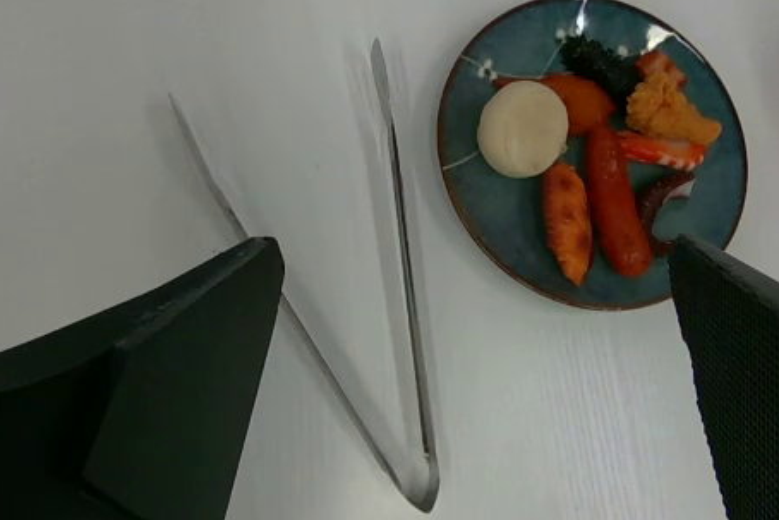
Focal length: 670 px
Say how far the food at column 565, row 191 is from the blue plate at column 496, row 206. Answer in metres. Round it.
0.04

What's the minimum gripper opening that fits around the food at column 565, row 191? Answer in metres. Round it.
0.03

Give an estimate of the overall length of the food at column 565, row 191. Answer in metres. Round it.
0.08

